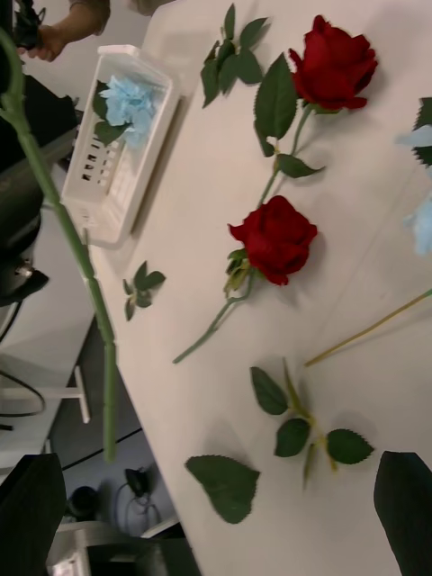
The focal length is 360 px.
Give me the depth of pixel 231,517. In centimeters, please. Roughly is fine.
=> From the look of it, pixel 231,517 is 40cm from the camera.
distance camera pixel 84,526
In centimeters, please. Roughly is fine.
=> In camera coordinates, pixel 84,526 has a depth of 54cm.
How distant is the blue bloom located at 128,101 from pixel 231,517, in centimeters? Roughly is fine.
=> The straight-line distance between pixel 231,517 and the blue bloom located at 128,101 is 75cm.
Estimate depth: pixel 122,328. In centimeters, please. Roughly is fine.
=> The camera is separated from pixel 122,328 by 74cm.
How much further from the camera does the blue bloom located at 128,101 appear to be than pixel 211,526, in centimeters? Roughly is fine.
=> The blue bloom located at 128,101 is farther from the camera than pixel 211,526 by 29cm.
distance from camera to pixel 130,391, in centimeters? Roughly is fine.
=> The camera sees pixel 130,391 at a depth of 68cm.
